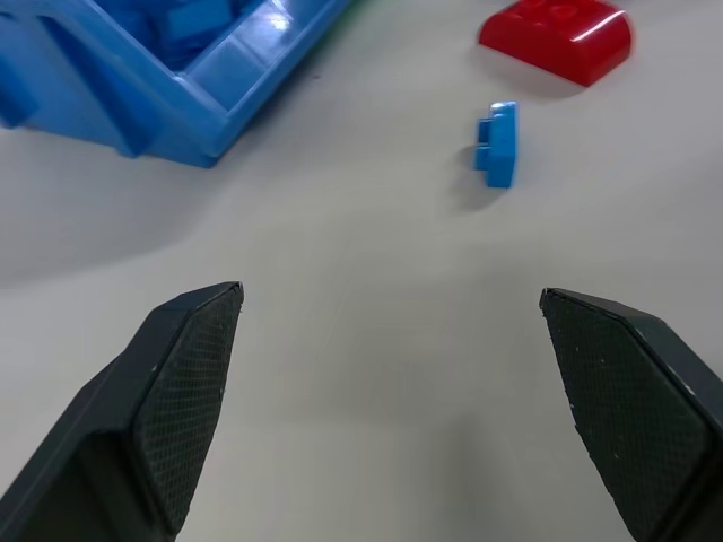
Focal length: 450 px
### Point (568, 295) closer than 20cm to the lens?
Yep

### In this picture, how far from the camera is point (258, 53)?
18.9cm

### the depth at point (672, 516)?
6.2cm

### What's the additional depth of point (214, 119) compared with point (133, 388)?
11.5cm

### Tell me how far into the scene point (513, 70) sits, measured from the camera.
21.1cm

